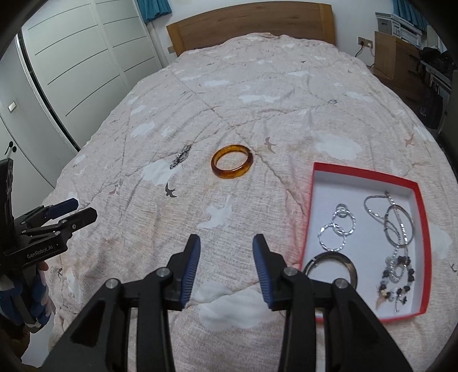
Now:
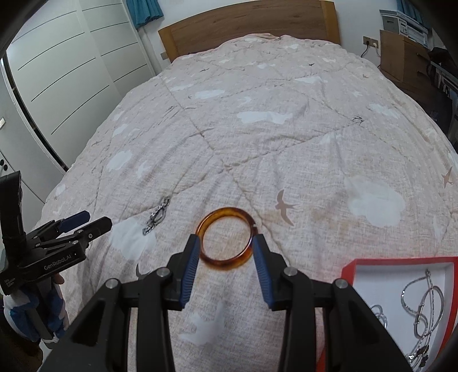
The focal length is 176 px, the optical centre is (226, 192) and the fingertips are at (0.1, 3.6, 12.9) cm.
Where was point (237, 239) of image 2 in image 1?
[239, 162]
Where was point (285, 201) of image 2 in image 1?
[270, 142]
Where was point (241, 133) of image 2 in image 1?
[241, 107]
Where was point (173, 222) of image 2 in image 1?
[194, 157]
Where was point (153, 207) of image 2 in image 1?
[178, 152]
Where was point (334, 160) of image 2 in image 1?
[306, 122]
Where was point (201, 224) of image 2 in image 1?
[216, 154]
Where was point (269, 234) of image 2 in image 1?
[259, 158]
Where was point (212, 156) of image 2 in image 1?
[221, 121]
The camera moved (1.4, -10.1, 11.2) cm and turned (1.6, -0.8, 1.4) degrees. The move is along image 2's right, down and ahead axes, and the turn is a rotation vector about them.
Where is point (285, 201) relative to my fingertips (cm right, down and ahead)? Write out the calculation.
Match in image 1: (270, 142)
Lens distortion: too large to triangulate
Estimated depth ≈ 20.9 cm
Right of the camera ≈ 7.3 cm
Down from the camera ≈ 1.1 cm
Offset = (right, down, depth) − fingertips = (7.3, 1.1, 20.9) − (0.1, 3.6, 12.9) = (7.2, -2.5, 8.0) cm
Is that point where the fingertips would close? no
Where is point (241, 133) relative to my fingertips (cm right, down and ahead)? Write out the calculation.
Match in image 1: (241, 107)
Lens distortion: too large to triangulate
Estimated depth ≈ 32.3 cm
Right of the camera ≈ 2.8 cm
Down from the camera ≈ -11.4 cm
Offset = (right, down, depth) − fingertips = (2.8, -11.4, 32.3) − (0.1, 3.6, 12.9) = (2.7, -15.0, 19.4) cm
Is that point where the fingertips would close? no
